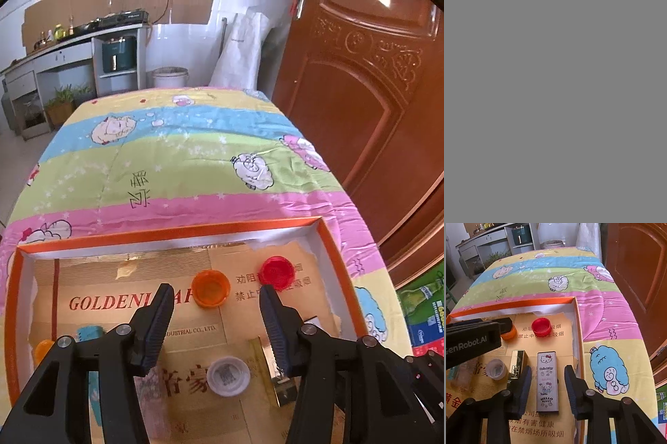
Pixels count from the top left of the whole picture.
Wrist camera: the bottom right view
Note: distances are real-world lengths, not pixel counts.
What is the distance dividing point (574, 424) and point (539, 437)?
0.137 ft

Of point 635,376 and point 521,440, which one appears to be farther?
point 635,376

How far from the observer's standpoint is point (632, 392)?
130 millimetres

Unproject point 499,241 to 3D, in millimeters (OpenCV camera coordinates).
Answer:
(-833, -1401, 1343)

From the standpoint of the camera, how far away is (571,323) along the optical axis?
0.640 ft

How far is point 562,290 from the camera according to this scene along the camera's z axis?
0.264m

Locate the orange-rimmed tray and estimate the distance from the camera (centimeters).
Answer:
(579, 325), 16.3 centimeters

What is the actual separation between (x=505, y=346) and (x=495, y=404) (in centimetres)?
13.4

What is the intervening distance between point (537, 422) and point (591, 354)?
0.375 ft

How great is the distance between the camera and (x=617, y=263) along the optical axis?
0.719 meters

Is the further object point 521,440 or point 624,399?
point 521,440

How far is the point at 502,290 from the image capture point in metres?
0.299

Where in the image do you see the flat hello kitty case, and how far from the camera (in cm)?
(547, 380), 13.7 cm

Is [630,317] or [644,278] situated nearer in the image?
[630,317]

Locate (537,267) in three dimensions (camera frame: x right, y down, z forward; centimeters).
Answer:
(-5.8, -21.5, 35.9)

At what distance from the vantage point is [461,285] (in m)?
1.720

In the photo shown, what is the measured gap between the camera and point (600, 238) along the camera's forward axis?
991mm

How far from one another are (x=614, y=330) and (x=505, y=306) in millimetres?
196

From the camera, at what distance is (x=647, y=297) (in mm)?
481
